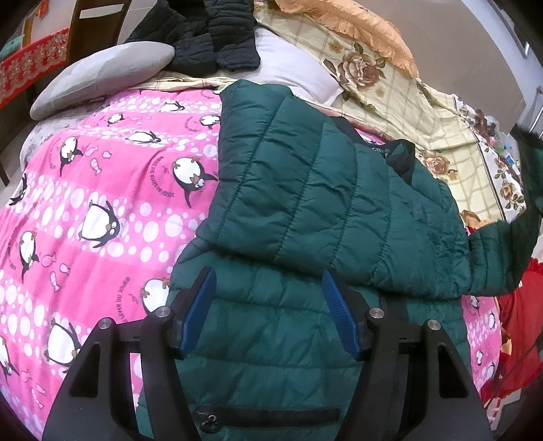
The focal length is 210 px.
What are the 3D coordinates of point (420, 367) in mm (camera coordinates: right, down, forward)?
(58, 57, 51)

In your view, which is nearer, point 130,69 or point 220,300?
point 220,300

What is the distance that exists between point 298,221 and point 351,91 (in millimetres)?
763

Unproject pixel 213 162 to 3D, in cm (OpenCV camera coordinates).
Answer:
(-6.6, -6.7, 23.0)

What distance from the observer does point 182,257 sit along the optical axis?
162mm

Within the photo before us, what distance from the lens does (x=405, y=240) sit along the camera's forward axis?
0.191 meters

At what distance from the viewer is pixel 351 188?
18.0 centimetres

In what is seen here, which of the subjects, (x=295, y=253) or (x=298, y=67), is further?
(x=298, y=67)

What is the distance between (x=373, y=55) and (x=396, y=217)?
80.1 cm

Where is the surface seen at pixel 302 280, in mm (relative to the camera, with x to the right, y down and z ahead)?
(26, 51, 171)

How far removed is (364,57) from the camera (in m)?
0.581

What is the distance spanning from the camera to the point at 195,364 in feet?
0.368

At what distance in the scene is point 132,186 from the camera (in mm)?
188

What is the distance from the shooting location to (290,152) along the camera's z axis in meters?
0.172

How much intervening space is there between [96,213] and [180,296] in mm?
171

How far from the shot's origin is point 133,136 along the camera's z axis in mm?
228

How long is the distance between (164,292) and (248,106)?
0.607 ft

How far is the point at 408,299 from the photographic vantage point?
206 mm

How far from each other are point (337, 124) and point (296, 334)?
274 mm

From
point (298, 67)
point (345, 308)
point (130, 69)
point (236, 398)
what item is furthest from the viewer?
point (298, 67)

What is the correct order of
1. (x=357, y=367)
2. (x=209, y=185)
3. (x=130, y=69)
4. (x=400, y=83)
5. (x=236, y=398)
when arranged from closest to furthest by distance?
(x=236, y=398) < (x=357, y=367) < (x=209, y=185) < (x=130, y=69) < (x=400, y=83)

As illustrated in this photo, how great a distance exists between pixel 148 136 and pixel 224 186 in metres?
0.180

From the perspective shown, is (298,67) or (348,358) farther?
(298,67)
